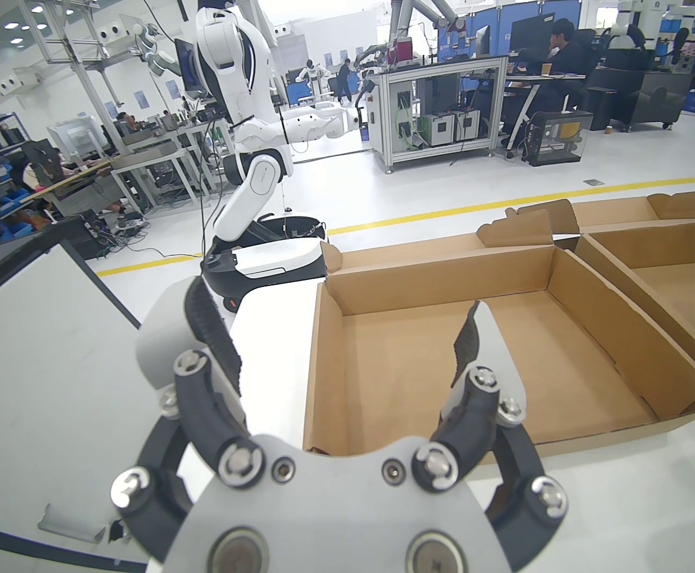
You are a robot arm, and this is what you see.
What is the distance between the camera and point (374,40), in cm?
387.3 centimeters
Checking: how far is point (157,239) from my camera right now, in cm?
268.6 centimeters
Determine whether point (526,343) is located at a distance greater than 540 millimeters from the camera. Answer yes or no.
no
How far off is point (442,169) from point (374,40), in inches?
114.9 inches
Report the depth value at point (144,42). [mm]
2706 millimeters
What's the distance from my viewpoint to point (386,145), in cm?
280.6 centimeters
